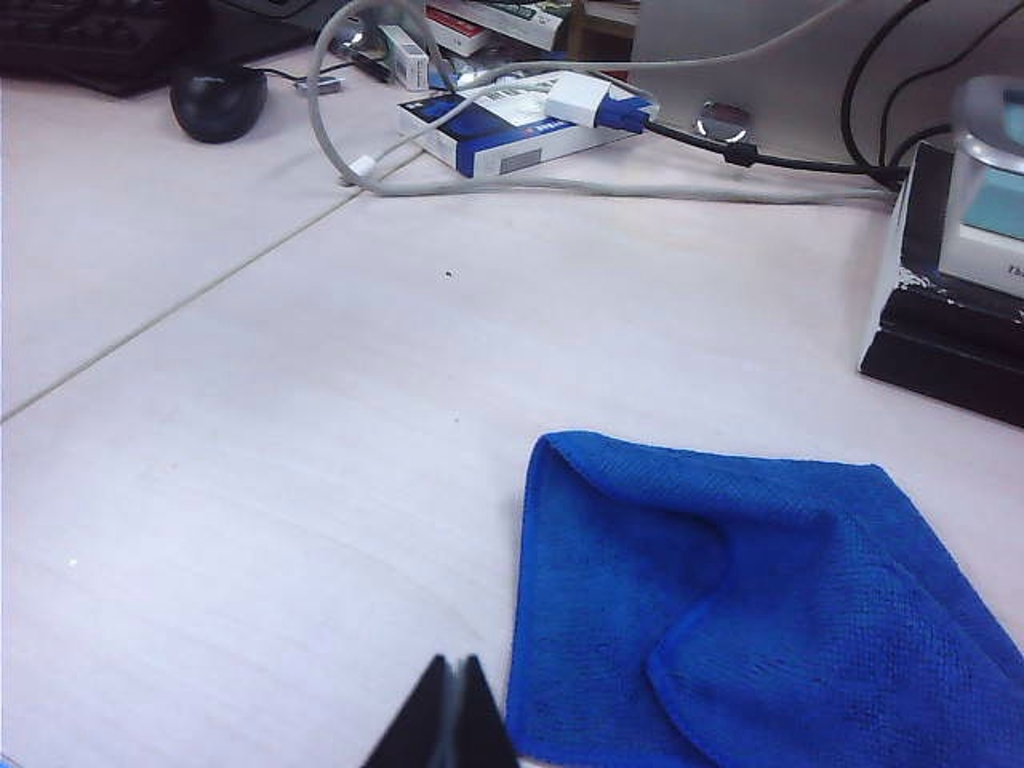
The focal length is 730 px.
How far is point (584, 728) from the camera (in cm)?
21.9
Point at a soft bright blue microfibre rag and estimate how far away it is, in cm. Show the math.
Position in the image: (727, 612)
Edge pixels: (519, 600), (980, 600)
Apparent size = 980 − 519 = 461 px
True size ≈ 15.9 cm
Distance from the camera = focal length × true size ÷ apparent size = 730 × 15.9 ÷ 461 = 25.2 cm
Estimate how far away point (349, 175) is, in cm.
48.2
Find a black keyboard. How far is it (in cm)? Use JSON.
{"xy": [116, 39], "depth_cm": 55.3}
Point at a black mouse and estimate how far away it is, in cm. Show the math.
Position in the image: (218, 100)
Edge pixels: (172, 104), (264, 104)
Apparent size = 264 − 172 = 92 px
True size ≈ 6.3 cm
Distance from the camera = focal length × true size ÷ apparent size = 730 × 6.3 ÷ 92 = 50.0 cm
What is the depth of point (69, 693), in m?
0.221
